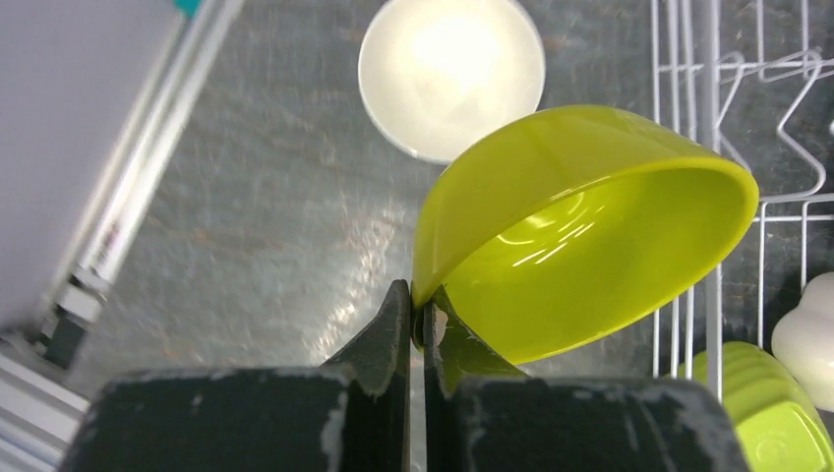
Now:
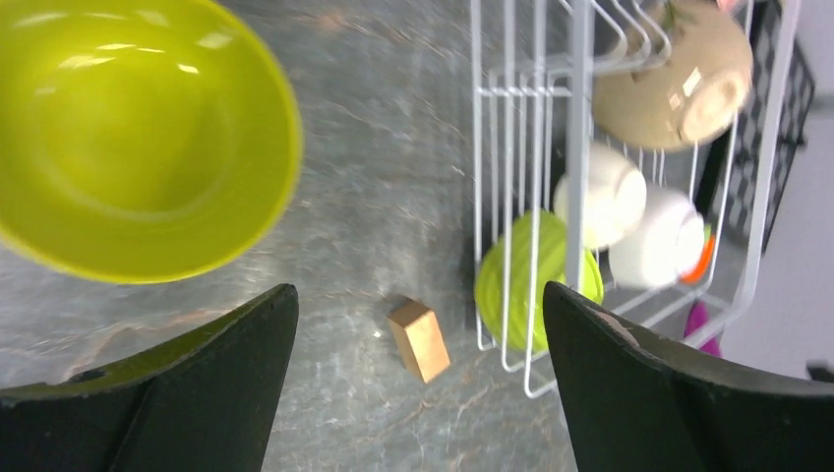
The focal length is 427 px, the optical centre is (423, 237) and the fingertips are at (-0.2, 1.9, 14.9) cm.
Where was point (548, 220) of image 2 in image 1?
[751, 355]
